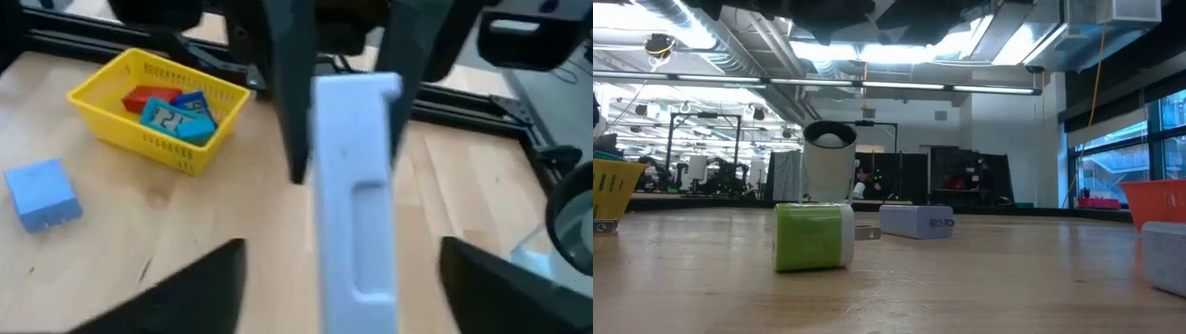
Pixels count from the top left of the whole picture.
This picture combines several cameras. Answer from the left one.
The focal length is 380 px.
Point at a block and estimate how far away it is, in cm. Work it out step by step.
Pixel: (355, 193)
Edges: (318, 241), (394, 237)
Span in pixels = √((394 - 318)² + (241 - 237)²) = 76 px
Physical span ≈ 1.5 cm
Depth = focal length × physical span / span in pixels = 380 × 1.5 / 76 = 7.5 cm
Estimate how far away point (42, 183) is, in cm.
33.5
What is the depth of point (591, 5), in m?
0.137
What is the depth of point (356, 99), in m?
0.076
